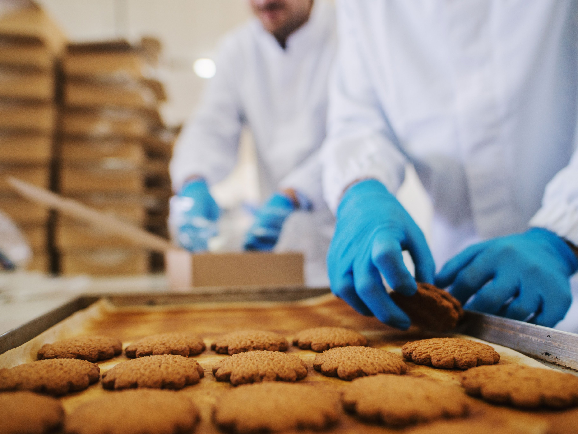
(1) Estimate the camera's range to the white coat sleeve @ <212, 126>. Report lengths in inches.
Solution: Approximately 46.2 inches.
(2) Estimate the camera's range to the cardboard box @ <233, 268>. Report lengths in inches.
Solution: Approximately 31.6 inches.
